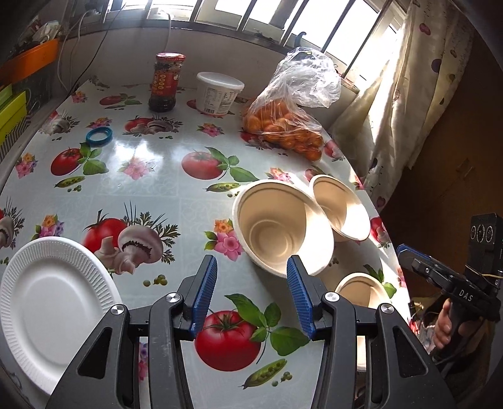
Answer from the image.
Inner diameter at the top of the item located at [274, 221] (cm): 11.9
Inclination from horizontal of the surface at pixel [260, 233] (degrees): 6
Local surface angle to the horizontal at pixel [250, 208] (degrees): 57
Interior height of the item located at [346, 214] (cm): 4.6
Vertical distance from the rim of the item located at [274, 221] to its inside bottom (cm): 4.7
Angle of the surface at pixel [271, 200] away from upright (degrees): 30
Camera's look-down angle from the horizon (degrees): 45
